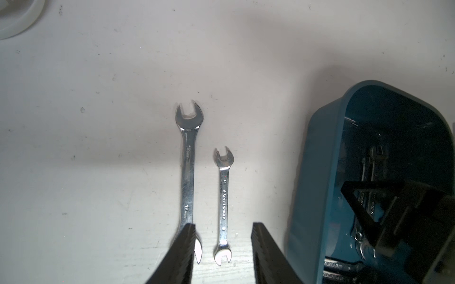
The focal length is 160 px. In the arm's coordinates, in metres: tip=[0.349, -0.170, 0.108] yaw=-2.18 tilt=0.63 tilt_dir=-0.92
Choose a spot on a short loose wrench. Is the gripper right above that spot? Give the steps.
Short loose wrench: pixel (224, 196)
Spot straight below the gripper: (207, 195)
Error right in the image ≈ 0.021 m
Error up in the image ≈ -0.002 m
Image right, in the arm's axes = (cos(yaw), sin(yaw)) = (cos(-2.18), sin(-2.18)) = (-0.572, -0.820)
Image up, in the arm's axes = (-sin(yaw), cos(yaw)) = (0.820, -0.572)
Move = error right × image right + error up × image up = 0.021 × (-0.572, -0.820) + (-0.002) × (0.820, -0.572) = (-0.014, -0.016) m
Goal = tip + move = (0.349, -0.170) + (-0.014, -0.016) = (0.335, -0.186) m
Distance to move = √((-0.014)² + (-0.016)²) = 0.021 m
Lined up (within 0.02 m)? 0.021 ≥ 0.02, so no
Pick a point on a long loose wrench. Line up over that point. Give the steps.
Long loose wrench: pixel (187, 172)
Spot straight below the gripper: (207, 195)
Error right in the image ≈ -0.023 m
Error up in the image ≈ 0.026 m
Image right, in the arm's axes = (cos(yaw), sin(yaw)) = (cos(-2.18), sin(-2.18)) = (-0.572, -0.820)
Image up, in the arm's axes = (-sin(yaw), cos(yaw)) = (0.820, -0.572)
Move = error right × image right + error up × image up = -0.023 × (-0.572, -0.820) + 0.026 × (0.820, -0.572) = (0.034, 0.004) m
Goal = tip + move = (0.349, -0.170) + (0.034, 0.004) = (0.383, -0.166) m
Distance to move = √(0.034² + 0.004²) = 0.034 m
Already lined up (within 0.02 m)? 0.034 ≥ 0.02, so no
